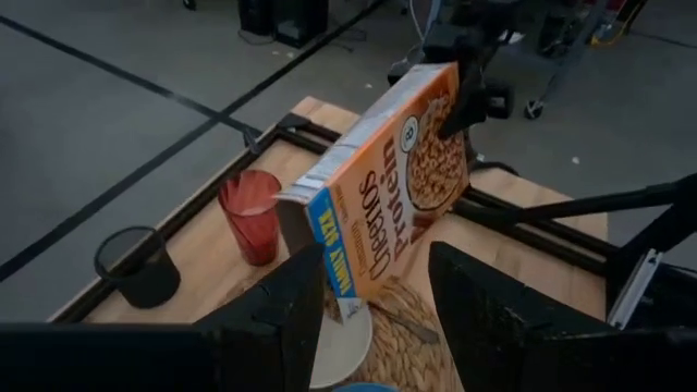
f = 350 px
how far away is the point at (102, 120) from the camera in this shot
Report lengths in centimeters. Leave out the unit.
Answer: 204.8
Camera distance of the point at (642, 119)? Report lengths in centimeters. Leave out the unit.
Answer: 260.4
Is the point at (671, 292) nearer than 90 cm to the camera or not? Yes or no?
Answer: yes
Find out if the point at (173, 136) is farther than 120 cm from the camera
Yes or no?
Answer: yes
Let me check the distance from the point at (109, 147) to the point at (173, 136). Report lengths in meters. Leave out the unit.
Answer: 0.329
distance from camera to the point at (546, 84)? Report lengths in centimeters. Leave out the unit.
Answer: 279.4
